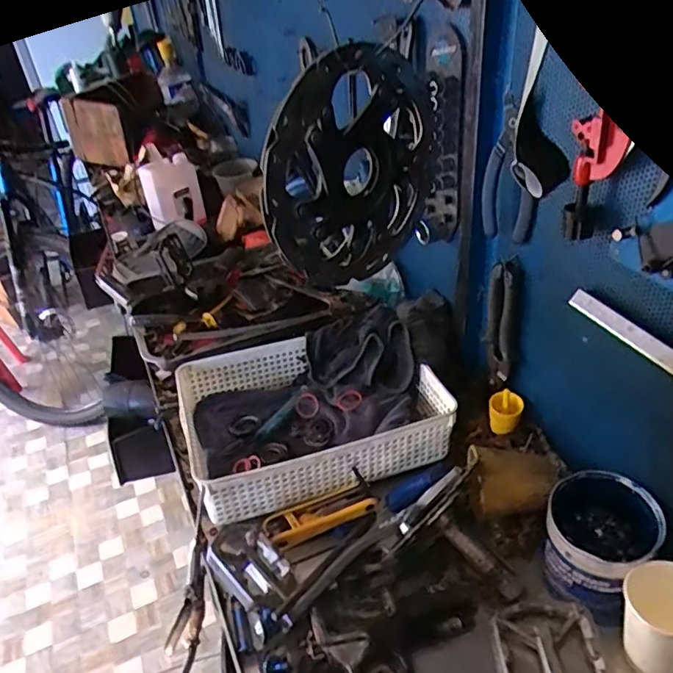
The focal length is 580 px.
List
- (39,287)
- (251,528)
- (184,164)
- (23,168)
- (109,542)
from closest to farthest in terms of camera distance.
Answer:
(251,528) < (184,164) < (109,542) < (23,168) < (39,287)

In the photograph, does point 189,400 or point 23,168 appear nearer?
point 189,400

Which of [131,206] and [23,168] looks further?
[23,168]

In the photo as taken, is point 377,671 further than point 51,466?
No

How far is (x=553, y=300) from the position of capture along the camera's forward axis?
23.94 inches

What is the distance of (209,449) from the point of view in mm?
775

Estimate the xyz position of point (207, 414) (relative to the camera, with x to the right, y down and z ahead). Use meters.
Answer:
(-0.188, 0.114, 0.841)

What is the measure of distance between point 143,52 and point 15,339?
1.231 meters

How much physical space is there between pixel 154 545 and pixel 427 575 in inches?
50.18

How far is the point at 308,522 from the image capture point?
659 mm

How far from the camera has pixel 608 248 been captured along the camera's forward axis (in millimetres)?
510

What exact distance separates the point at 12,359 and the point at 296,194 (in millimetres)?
2338

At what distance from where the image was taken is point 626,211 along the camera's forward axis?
493mm

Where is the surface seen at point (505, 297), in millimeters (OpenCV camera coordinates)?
(197, -45, 676)

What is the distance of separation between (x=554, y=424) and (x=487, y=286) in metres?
0.186

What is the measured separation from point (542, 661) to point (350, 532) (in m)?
0.236

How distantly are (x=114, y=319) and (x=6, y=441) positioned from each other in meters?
0.723

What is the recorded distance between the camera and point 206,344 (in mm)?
857

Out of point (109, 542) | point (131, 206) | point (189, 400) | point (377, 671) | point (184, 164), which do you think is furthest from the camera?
point (109, 542)

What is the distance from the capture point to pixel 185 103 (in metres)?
1.679

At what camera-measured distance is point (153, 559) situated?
165.9cm

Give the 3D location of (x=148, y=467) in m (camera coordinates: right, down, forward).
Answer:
(-0.345, 0.240, 1.058)

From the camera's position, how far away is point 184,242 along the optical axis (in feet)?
3.556
